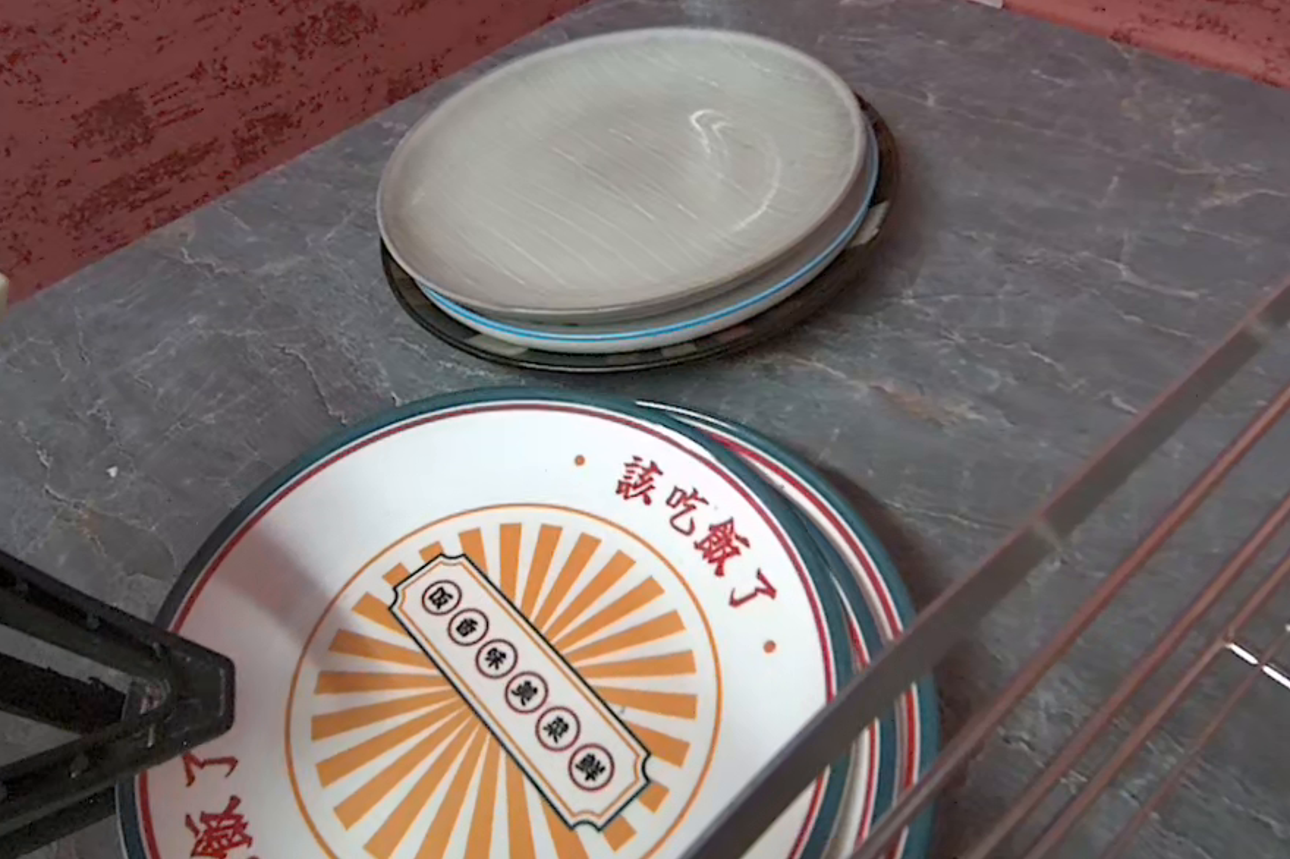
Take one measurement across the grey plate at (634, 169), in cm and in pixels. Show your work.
True span: about 20.1 cm
Edges: (379, 222), (862, 130)
Span in pixels = sqrt((862 - 379)^2 + (222 - 130)^2) = 492 px
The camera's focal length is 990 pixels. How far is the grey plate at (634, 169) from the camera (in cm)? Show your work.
Depth = focal length * true span / span in pixels = 990 * 20.1 / 492 = 40.4 cm
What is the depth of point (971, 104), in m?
0.479
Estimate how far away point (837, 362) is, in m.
0.371
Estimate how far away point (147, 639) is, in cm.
21.6
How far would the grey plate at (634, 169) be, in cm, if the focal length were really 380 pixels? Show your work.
Depth = focal length * true span / span in pixels = 380 * 20.1 / 492 = 15.5 cm
